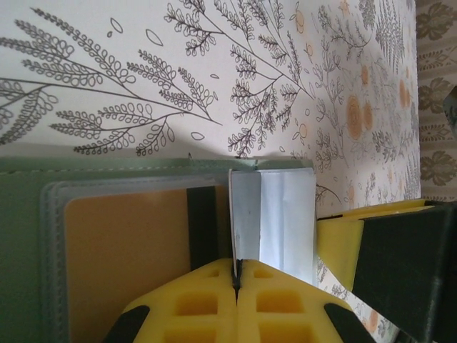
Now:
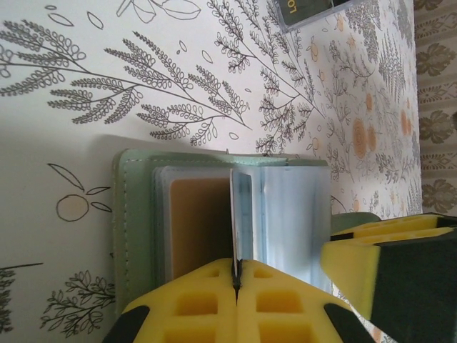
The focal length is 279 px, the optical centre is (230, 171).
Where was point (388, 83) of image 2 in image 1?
[386, 51]
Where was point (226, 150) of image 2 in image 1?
[188, 154]
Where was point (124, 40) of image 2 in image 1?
[18, 22]
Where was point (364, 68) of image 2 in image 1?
[359, 36]
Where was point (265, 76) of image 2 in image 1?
[237, 56]
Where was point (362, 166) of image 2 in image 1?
[357, 149]
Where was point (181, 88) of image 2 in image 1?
[117, 83]
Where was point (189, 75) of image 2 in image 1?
[129, 64]
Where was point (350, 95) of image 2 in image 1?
[344, 69]
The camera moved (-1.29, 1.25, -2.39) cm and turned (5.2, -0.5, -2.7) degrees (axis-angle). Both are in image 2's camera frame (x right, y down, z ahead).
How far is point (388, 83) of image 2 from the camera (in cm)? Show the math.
Same point in image 1: (386, 51)
Lens distortion: small
Corrected for the turn = (386, 51) rotated by (-5.2, 0.5, 2.7) degrees = (389, 87)
Parallax in y = 87 - 83 = 4 px, too small to triangulate
Depth ≈ 36.6 cm
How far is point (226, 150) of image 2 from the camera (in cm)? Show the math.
Same point in image 1: (188, 154)
Lens distortion: small
Corrected for the turn = (188, 154) rotated by (-5.2, 0.5, 2.7) degrees = (191, 177)
Parallax in x = 191 - 226 = -35 px
Pixels from centre = 191 - 230 = -39 px
Depth = (focal length · move right - pixels from centre · move ahead) / parallax = (279 · (-1.29) - (-39) · (-2.39)) / (-35) = (-359.91 - 93.21) / (-35) = -453.12 / (-35) = 12.9 cm
